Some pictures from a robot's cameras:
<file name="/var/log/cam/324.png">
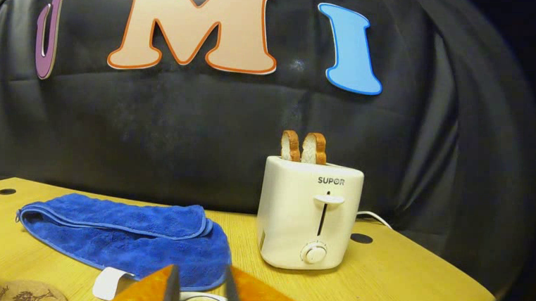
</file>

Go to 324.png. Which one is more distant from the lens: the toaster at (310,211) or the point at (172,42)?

It's the point at (172,42).

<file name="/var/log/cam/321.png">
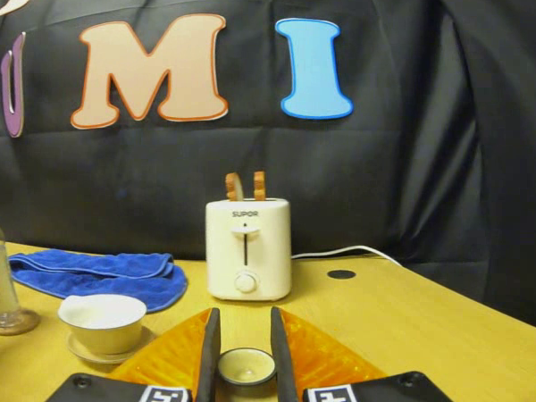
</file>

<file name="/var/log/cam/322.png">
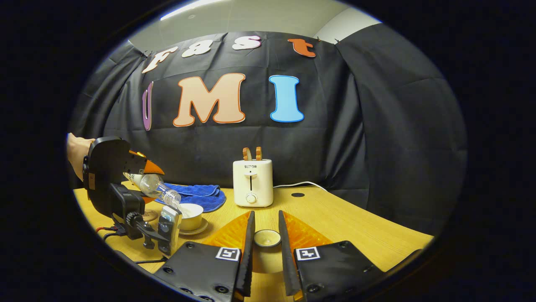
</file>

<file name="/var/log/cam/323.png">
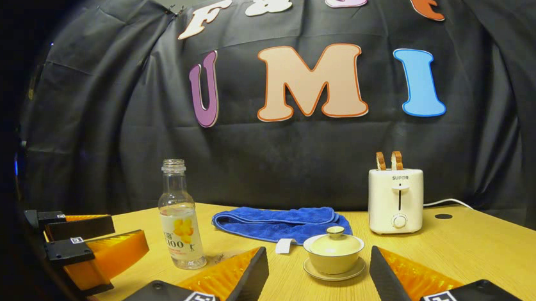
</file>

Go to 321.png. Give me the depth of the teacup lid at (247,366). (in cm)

Its depth is about 10.6 cm.

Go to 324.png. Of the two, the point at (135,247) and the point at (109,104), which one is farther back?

I'd go with the point at (109,104).

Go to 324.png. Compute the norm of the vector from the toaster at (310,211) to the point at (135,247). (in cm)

That's roughly 25.7 cm.

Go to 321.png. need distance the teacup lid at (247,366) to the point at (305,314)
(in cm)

Approximately 29.0 cm.

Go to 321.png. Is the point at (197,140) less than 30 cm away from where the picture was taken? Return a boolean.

false

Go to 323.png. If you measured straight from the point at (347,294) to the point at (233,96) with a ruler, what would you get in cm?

About 78.1 cm.

